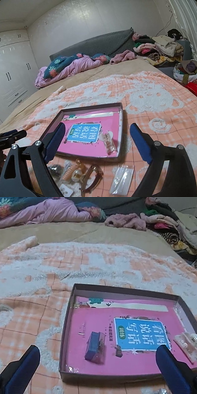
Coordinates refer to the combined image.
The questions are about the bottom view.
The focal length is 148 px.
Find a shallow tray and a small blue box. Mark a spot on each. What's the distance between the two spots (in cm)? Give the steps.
Shallow tray: at (66, 327), depth ≈ 26.8 cm
Small blue box: at (95, 348), depth ≈ 23.2 cm
Difference across the image ≈ 6.0 cm
Depth difference = 26.8 - 23.2 = 3.6 cm
Distance = √(difference across the image² + depth difference²) = √(6.0² + 3.6²) = 7.0 cm
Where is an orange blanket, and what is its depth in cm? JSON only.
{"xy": [1, 322], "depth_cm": 27.5}
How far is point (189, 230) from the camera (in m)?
1.295
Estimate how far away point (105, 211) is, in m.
1.626
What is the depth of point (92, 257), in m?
0.588
